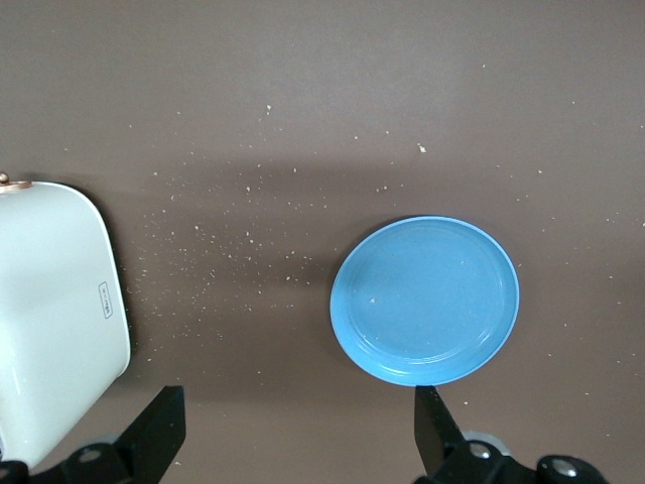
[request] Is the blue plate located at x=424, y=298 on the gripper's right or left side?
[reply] right
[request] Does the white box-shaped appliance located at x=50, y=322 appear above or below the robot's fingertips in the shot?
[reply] Above.
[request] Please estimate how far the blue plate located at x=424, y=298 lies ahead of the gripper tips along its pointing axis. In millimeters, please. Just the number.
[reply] 262
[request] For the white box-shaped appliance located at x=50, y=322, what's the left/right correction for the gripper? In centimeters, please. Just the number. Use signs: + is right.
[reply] -21.4
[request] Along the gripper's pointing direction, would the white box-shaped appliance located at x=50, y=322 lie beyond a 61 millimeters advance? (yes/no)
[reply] Yes.
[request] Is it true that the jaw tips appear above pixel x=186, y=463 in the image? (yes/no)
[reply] Yes.
